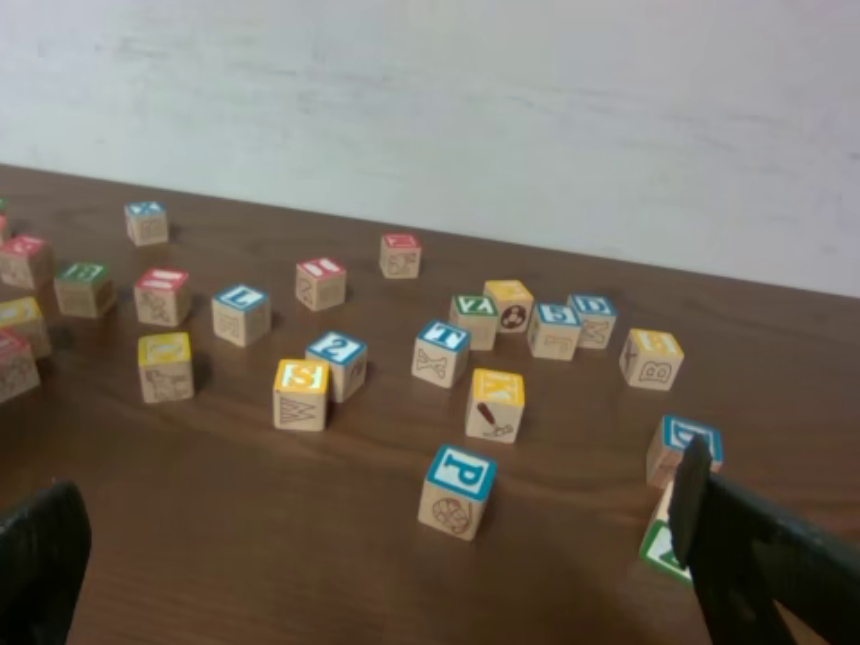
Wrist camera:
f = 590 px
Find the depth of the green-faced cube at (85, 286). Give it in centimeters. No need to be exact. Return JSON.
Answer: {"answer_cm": 42}
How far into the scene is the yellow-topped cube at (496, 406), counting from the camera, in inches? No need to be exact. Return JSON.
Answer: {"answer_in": 13}
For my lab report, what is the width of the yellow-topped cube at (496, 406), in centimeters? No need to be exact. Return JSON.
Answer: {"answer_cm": 3}
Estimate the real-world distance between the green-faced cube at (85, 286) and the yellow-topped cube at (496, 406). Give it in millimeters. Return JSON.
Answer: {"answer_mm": 298}
